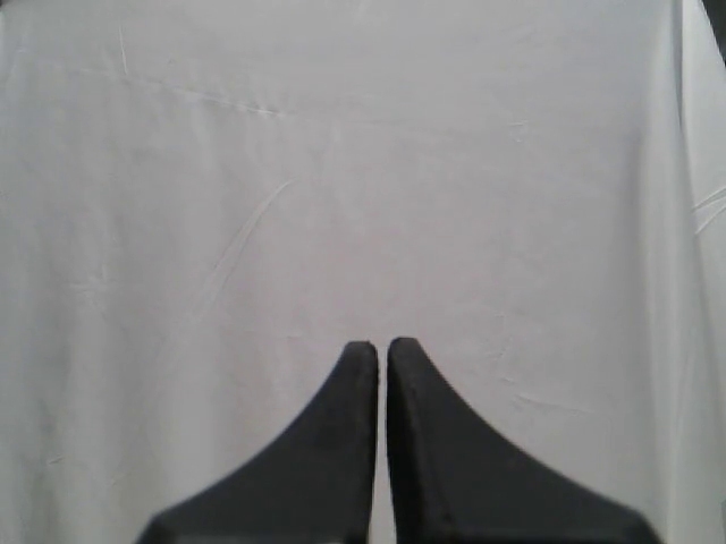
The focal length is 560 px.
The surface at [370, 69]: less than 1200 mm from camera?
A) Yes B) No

A) Yes

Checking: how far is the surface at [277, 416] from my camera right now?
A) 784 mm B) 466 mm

A) 784 mm

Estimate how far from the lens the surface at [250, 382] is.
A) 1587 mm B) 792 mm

B) 792 mm

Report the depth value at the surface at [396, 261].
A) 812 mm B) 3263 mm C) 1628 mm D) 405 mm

A) 812 mm

